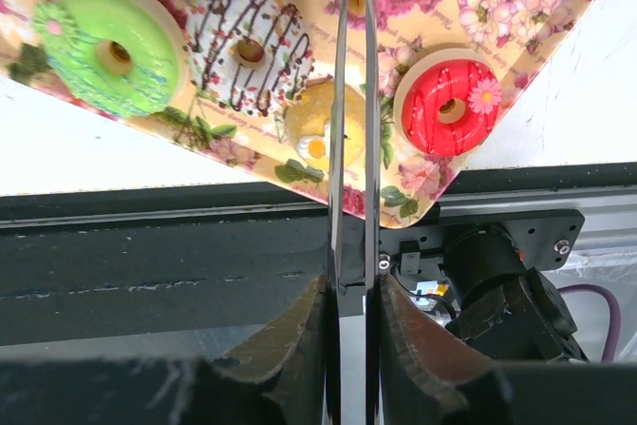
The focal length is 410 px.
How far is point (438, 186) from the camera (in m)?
0.312
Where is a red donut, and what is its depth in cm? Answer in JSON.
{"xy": [449, 108], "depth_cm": 26.9}
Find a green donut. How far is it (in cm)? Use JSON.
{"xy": [91, 30], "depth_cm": 20.1}
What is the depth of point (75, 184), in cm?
28.9
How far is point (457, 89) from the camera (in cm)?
24.2
